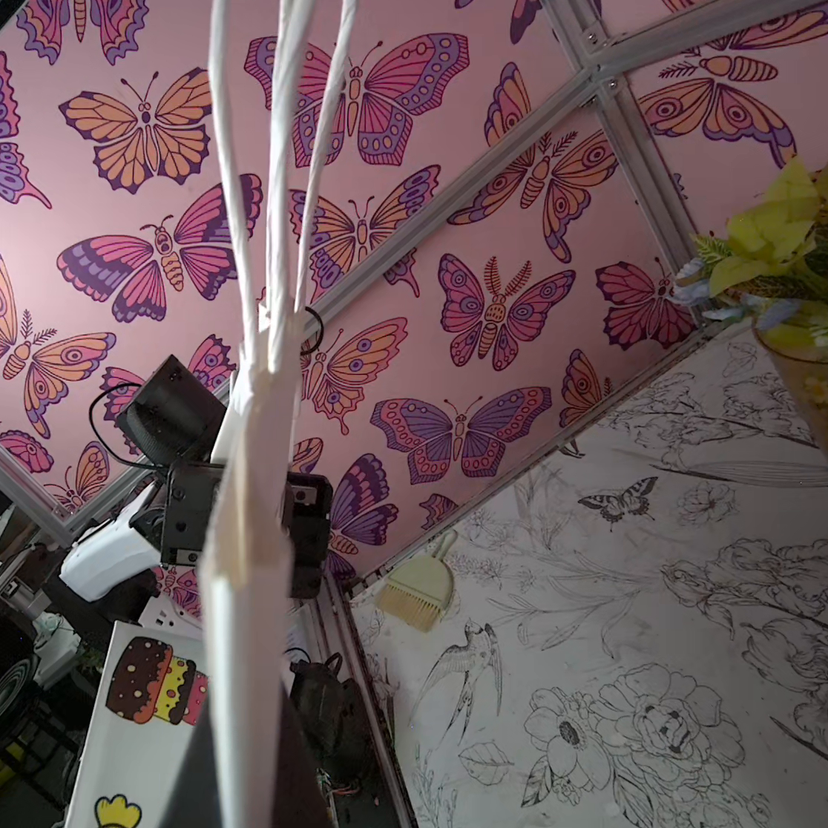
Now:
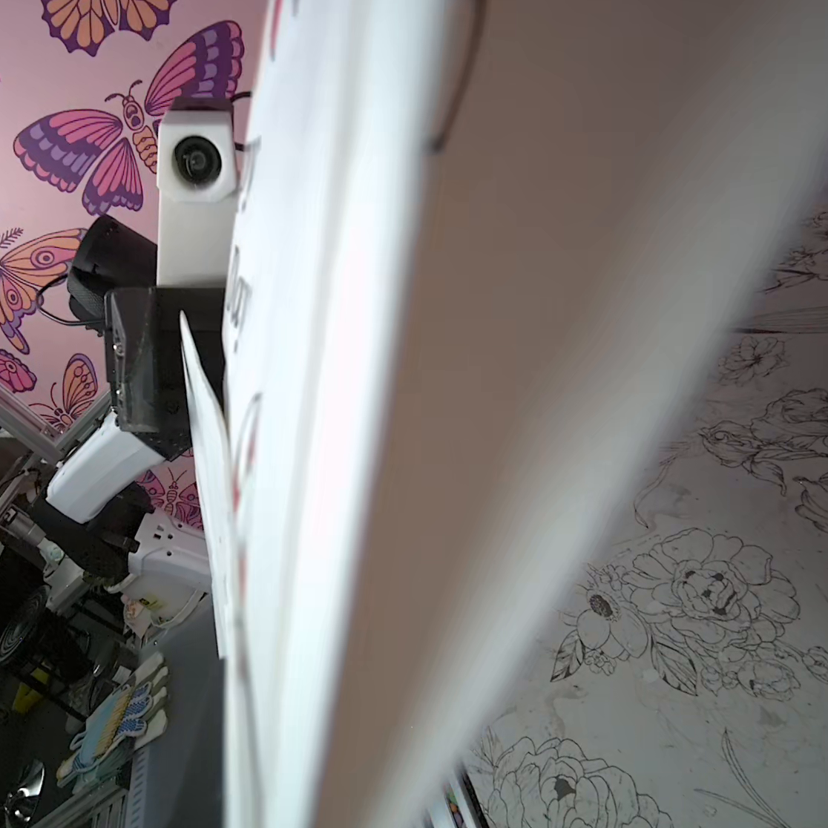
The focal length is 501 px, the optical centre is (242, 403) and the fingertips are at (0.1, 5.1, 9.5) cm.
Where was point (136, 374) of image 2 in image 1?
[173, 517]
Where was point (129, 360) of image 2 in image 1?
[172, 510]
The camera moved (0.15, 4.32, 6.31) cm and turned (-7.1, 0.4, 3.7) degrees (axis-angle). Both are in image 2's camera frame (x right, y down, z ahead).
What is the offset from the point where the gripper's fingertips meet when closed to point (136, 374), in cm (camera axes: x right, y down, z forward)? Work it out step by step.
Match in image 1: (173, 517)
Lens distortion: small, but non-square pixels can throw off triangulation
Depth by eye ≈ 24.3 cm
Right of the camera = (x - centre x) × depth / focal length = (136 - 242) × 24.3 / 501 = -5.1 cm
Down from the camera = (y - centre y) × depth / focal length = (374 - 403) × 24.3 / 501 = -1.4 cm
From the fingertips = (right, down, depth) - fingertips = (-5.1, -1.4, 24.3) - (0.1, 5.1, 9.5) = (-5.2, -6.5, 14.8) cm
Between the fingers? no
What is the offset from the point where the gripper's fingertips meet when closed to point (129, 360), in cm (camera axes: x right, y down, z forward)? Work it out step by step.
Match in image 1: (172, 510)
Lens distortion: small, but non-square pixels can throw off triangulation
Depth by eye ≈ 23.8 cm
Right of the camera = (x - centre x) × depth / focal length = (129 - 242) × 23.8 / 501 = -5.4 cm
Down from the camera = (y - centre y) × depth / focal length = (360 - 403) × 23.8 / 501 = -2.0 cm
From the fingertips = (right, down, depth) - fingertips = (-5.4, -2.0, 23.8) - (0.1, 5.1, 9.5) = (-5.5, -7.1, 14.3) cm
Between the fingers? no
